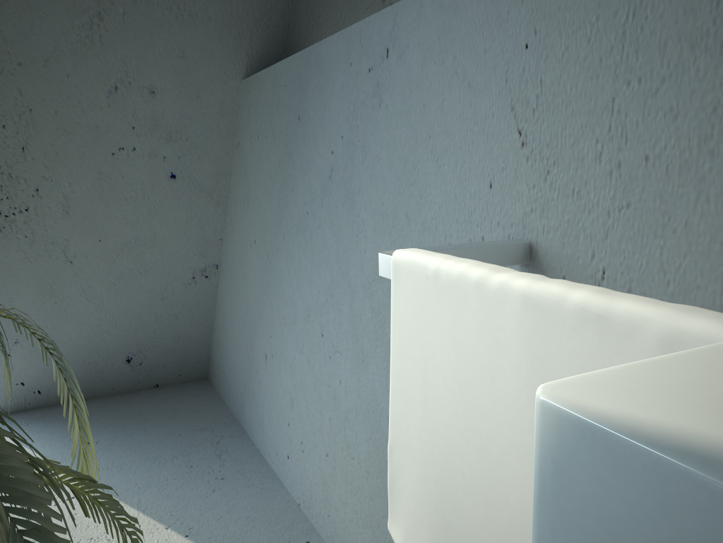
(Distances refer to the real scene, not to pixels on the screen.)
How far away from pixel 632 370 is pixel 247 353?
2.04 meters

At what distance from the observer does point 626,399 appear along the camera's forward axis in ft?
0.64

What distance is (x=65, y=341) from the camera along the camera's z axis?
2.41 m

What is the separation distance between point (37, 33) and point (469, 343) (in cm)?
153

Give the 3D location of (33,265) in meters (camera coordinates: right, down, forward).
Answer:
(-1.10, -0.02, 2.10)

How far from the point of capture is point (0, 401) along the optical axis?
251 centimetres

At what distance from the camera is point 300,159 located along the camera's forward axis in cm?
151

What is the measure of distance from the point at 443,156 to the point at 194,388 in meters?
2.16

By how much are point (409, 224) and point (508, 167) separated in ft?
0.92

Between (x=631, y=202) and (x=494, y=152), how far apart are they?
0.24 metres

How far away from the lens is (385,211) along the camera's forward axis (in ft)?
3.74

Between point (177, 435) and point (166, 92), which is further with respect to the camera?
point (177, 435)

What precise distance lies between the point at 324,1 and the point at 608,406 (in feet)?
5.19

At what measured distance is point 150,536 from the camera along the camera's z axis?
168 cm

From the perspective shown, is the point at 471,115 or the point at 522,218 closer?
the point at 522,218

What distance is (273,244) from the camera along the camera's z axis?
1780 mm

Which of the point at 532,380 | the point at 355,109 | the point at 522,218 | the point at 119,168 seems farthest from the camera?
the point at 119,168

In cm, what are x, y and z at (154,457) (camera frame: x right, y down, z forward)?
(-71, 63, 214)

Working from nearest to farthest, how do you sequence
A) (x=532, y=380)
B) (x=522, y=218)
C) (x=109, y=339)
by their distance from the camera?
(x=532, y=380)
(x=522, y=218)
(x=109, y=339)

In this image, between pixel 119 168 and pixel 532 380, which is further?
pixel 119 168

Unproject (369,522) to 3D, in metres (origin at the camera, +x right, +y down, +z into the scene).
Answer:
(0.02, 0.54, 1.35)

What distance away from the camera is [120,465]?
2087 millimetres

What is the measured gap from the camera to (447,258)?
62 centimetres
